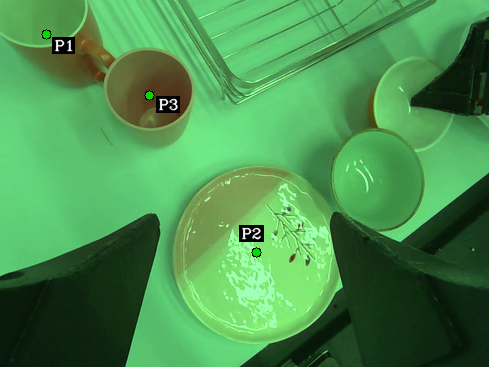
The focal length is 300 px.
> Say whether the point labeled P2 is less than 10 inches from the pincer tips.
yep
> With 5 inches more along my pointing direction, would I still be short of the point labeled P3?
yep
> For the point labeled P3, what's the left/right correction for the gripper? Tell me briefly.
It comes to 4.2 inches to the left.
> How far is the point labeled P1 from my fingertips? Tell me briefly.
12.7 inches.
